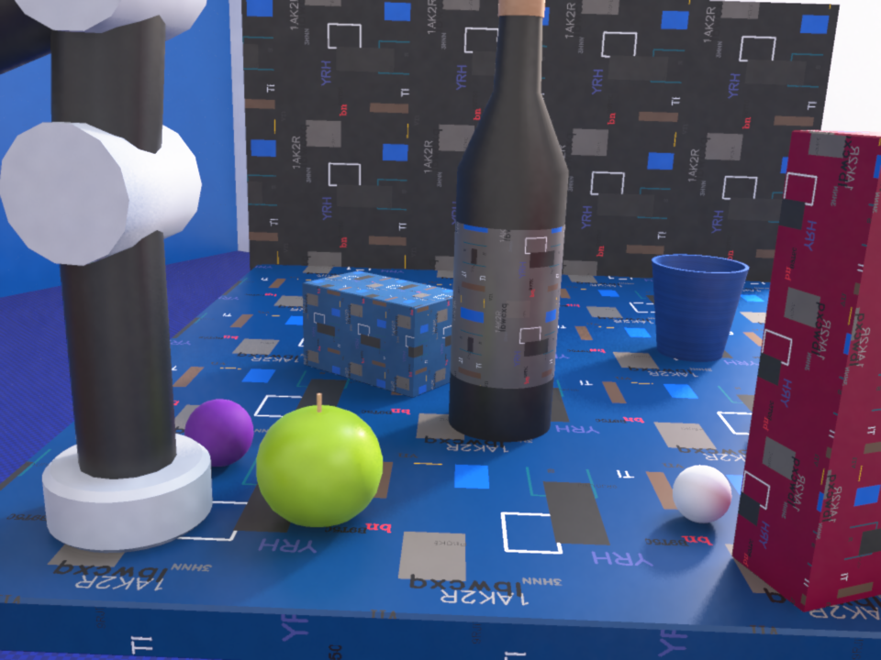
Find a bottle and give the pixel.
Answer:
(508, 247)

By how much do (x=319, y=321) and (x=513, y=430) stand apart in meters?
0.21

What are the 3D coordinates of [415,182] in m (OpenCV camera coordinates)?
(-0.034, -0.196, 1.113)

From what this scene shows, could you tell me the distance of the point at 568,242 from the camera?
1130 millimetres

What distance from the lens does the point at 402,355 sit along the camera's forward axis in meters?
0.66

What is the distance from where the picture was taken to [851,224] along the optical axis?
36.0 centimetres

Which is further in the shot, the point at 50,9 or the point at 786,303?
the point at 786,303

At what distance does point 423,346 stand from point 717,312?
284mm

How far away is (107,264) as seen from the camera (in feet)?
1.34

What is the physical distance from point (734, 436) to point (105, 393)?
1.409ft

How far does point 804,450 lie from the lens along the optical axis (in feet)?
1.29

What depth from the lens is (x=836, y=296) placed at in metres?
0.37

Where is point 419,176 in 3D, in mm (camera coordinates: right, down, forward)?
(-27, -204, 1111)

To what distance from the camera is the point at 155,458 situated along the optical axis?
0.45m

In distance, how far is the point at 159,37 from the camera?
15.64 inches

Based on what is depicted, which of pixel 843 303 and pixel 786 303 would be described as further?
pixel 786 303

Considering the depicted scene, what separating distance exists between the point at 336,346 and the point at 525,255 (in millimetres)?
221

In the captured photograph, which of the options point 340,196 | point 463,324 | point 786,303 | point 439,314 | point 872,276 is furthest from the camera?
point 340,196

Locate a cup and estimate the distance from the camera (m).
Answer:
(696, 304), 0.759 m
